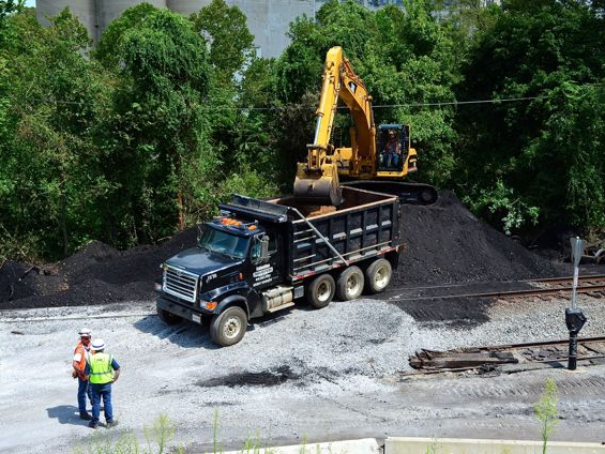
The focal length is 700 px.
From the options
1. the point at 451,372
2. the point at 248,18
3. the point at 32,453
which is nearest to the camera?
the point at 32,453

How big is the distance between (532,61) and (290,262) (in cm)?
1751

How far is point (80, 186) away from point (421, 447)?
1848 cm

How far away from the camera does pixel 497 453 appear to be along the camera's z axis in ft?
34.3

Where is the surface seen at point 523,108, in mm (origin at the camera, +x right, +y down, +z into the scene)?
(9016, -4838, 28913)

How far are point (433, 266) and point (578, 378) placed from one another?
24.2 feet

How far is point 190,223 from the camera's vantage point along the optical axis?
26.6 m

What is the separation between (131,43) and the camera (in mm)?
23683

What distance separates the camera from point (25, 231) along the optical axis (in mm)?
26584

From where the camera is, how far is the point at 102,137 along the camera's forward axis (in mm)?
24785

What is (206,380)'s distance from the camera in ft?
46.5

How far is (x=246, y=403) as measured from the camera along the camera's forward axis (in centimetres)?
1323

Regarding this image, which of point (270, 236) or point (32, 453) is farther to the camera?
point (270, 236)

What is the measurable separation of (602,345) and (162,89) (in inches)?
636

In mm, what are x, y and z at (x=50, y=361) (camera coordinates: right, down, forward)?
(-5455, 2913, 15149)

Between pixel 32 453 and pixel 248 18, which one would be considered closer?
pixel 32 453

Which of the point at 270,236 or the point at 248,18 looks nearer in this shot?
the point at 270,236

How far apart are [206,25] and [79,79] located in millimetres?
20475

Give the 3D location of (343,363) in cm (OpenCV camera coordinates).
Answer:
(86, 289, 1492)

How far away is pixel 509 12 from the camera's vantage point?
35312 millimetres

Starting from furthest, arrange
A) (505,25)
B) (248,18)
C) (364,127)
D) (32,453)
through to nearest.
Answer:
(248,18), (505,25), (364,127), (32,453)

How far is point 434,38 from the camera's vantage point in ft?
99.2

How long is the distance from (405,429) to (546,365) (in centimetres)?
422
